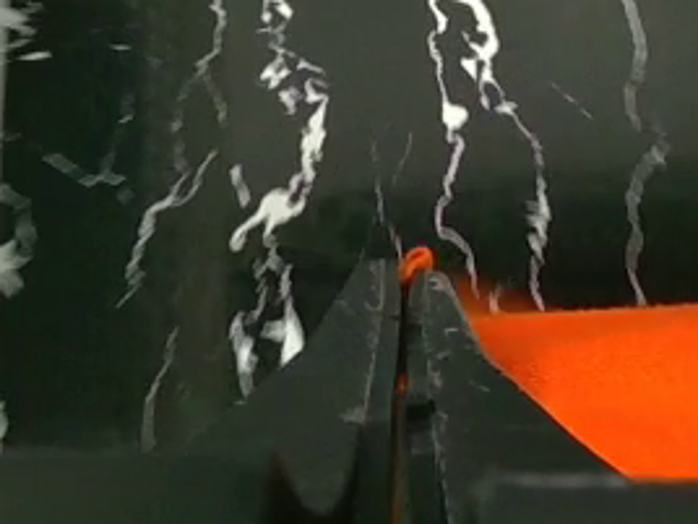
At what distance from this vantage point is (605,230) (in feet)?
0.908

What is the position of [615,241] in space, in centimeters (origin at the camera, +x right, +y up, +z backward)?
(7.4, 0.6, -27.6)

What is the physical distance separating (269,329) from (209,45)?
85 millimetres

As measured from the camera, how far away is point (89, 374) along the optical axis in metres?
0.287

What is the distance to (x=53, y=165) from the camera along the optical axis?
0.975 feet

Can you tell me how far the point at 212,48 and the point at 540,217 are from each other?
108 millimetres

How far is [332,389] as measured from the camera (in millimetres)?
102

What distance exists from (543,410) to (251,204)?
202 mm

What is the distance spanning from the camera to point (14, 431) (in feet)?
0.942

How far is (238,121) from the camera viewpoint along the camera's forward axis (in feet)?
0.963

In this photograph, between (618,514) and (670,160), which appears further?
(670,160)

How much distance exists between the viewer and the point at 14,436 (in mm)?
287

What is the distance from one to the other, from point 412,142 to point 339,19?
43 millimetres

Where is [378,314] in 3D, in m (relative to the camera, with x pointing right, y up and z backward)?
(0.004, -0.006, -0.127)

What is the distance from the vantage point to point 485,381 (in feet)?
0.340

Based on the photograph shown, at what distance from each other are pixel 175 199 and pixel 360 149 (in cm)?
5.4

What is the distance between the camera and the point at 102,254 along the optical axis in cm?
29.2

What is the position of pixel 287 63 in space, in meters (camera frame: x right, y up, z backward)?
(-0.018, 0.058, -0.294)

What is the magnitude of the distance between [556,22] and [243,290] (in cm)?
11.8
